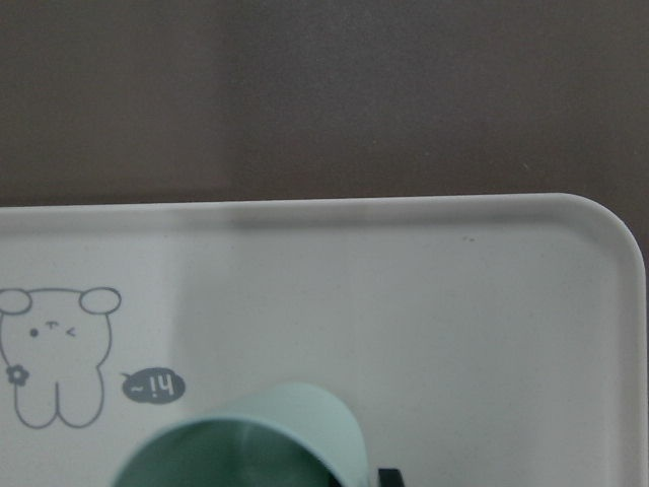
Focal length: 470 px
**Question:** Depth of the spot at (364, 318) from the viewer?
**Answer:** approx. 8.0 inches

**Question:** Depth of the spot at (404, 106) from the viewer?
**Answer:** approx. 8.1 inches

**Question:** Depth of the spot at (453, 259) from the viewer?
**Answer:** approx. 7.9 inches

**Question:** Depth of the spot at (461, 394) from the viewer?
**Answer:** approx. 8.0 inches

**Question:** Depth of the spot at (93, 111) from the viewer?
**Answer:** approx. 8.5 inches

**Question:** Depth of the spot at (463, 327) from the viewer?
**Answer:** approx. 8.0 inches

